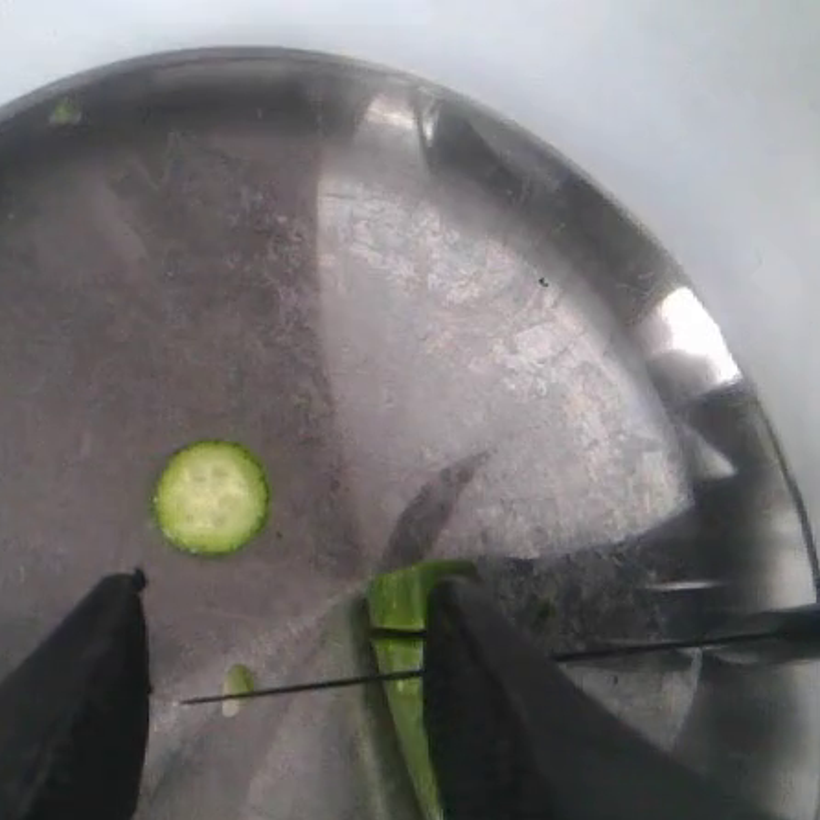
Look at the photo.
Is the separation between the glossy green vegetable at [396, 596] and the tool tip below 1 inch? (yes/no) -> No
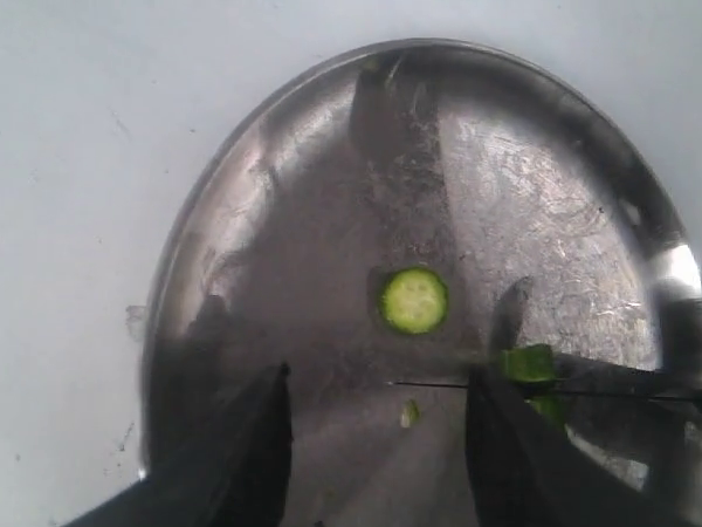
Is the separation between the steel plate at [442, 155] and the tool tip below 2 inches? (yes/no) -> No
